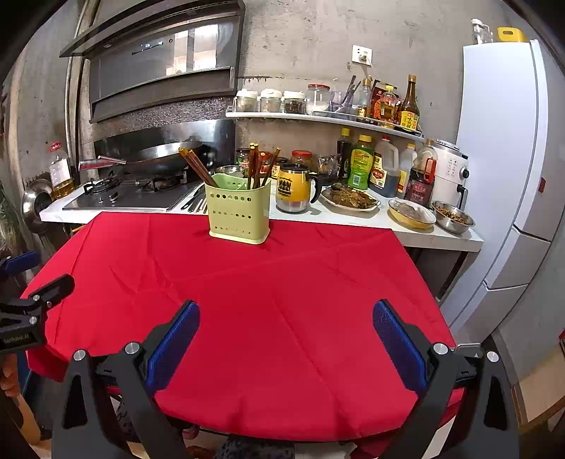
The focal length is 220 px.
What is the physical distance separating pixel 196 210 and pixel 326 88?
0.638 metres

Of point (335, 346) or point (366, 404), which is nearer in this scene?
point (366, 404)

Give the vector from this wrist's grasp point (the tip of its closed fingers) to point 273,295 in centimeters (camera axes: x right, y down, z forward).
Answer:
(-2.2, 5.6, 23.7)

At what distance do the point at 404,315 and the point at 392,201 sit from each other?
1.574ft

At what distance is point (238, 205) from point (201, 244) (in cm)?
12.9

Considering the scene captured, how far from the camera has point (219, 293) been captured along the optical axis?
360 millimetres

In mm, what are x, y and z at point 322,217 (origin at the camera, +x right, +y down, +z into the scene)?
(110, -70, 630)

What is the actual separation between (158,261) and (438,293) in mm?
1136

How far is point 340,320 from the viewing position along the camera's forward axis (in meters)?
0.327

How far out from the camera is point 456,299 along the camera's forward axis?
0.768 meters

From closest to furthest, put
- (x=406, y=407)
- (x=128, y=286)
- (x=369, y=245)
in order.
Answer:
(x=406, y=407) → (x=128, y=286) → (x=369, y=245)

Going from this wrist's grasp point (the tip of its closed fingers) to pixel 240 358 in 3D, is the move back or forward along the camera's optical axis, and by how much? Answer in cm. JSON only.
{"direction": "forward", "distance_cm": 13.2}

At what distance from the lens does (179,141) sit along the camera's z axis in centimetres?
86.5

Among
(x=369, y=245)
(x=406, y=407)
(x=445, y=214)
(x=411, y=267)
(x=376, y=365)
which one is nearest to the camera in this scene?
(x=406, y=407)

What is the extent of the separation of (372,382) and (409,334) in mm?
229

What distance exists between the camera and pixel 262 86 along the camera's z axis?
2.415 ft

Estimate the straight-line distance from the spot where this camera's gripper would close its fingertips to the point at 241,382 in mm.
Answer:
185

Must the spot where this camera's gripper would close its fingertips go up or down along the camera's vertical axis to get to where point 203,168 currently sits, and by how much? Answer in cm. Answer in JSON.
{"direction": "up", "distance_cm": 18.6}

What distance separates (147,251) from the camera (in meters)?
0.435

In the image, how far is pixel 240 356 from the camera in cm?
26.5

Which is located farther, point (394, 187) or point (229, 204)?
point (394, 187)

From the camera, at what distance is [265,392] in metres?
0.223

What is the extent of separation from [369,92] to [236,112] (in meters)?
0.525

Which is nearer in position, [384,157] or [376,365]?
[376,365]

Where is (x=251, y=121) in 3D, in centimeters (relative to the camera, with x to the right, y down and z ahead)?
(-14.2, -51.2, 82.7)

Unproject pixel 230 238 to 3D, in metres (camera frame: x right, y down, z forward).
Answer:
(-0.126, -0.006, 0.496)

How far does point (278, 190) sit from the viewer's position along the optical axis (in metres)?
0.617
